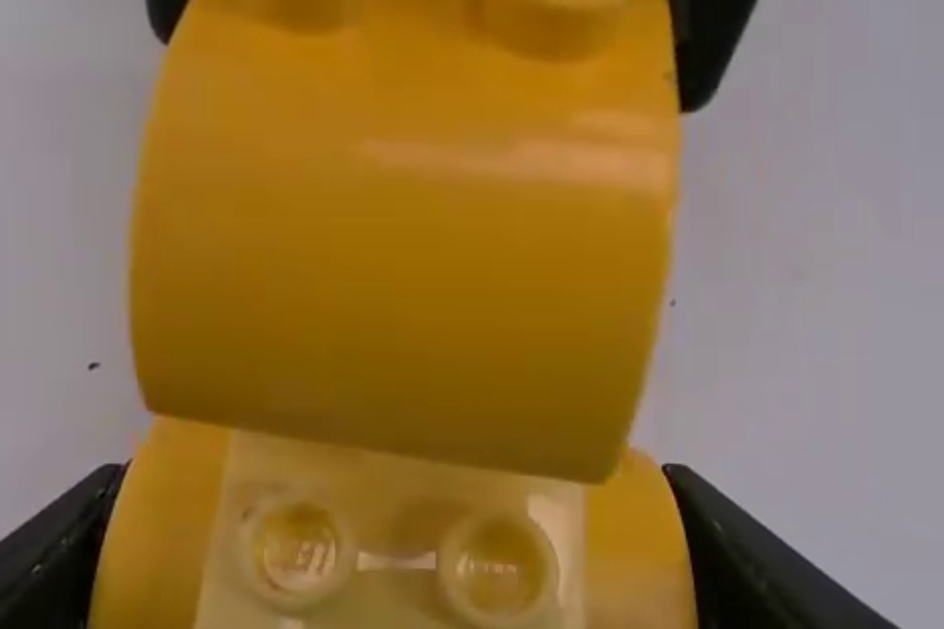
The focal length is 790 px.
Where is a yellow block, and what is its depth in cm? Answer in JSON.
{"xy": [406, 198], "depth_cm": 4.7}
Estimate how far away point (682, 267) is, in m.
0.124
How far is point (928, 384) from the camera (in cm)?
11.4
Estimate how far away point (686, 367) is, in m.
0.116
